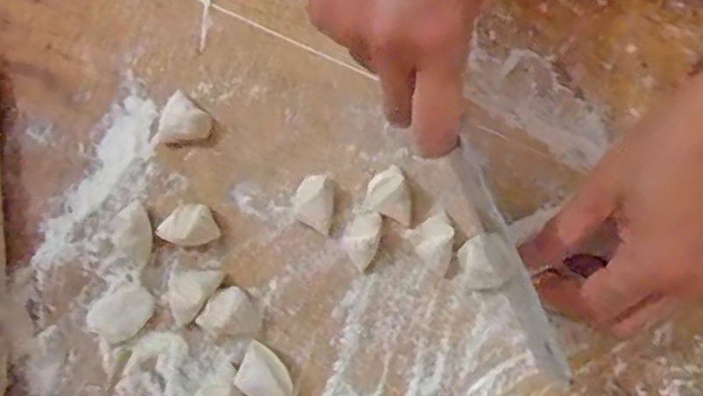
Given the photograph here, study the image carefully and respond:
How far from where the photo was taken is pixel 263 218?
0.374 m

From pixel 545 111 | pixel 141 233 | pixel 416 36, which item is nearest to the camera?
pixel 416 36

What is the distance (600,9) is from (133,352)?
0.352 metres

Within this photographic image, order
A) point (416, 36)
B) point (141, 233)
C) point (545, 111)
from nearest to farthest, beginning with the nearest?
point (416, 36) < point (141, 233) < point (545, 111)

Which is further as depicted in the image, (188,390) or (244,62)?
(244,62)

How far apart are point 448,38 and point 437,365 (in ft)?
0.616

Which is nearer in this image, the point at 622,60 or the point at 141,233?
the point at 141,233

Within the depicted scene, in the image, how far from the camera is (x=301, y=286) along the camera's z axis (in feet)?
1.207

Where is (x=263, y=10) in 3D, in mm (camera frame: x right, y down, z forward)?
(-56, -119, 401)

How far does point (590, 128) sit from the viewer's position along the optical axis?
1.279ft

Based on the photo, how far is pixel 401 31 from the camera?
0.261 meters

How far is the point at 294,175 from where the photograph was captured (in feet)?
1.249

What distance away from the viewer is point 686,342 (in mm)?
361

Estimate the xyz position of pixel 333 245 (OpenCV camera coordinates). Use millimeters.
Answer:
(-10, 28, 372)

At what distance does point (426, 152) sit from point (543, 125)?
74 millimetres

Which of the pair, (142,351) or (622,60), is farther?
(622,60)

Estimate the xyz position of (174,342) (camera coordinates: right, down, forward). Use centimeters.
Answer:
(-10.1, 8.2, 36.2)

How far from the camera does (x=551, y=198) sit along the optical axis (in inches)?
14.92

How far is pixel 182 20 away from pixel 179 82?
41mm

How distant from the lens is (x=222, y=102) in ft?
1.274

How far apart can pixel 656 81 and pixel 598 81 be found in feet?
0.117

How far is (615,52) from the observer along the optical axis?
1.310 ft

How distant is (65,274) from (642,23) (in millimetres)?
386
